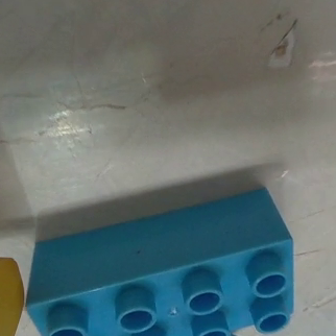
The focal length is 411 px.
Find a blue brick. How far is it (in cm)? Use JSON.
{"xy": [161, 274], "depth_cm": 9.5}
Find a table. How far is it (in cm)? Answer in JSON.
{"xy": [182, 29], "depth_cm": 8.4}
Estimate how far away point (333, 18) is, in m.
0.090
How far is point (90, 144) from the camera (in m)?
0.094
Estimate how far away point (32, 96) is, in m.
0.086
